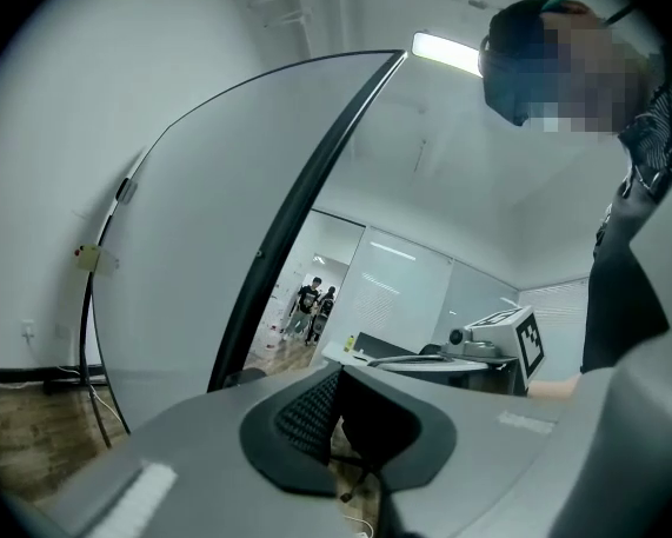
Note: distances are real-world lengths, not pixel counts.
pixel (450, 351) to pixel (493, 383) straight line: 6.0 centimeters.
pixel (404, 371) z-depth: 12.7 centimeters.
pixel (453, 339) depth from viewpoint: 17.3 centimeters.
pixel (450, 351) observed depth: 16.9 centimeters.
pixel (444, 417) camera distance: 4.8 centimeters.
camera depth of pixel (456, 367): 12.0 centimeters.
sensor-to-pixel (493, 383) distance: 11.3 centimeters.
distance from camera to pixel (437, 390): 6.5 centimeters.
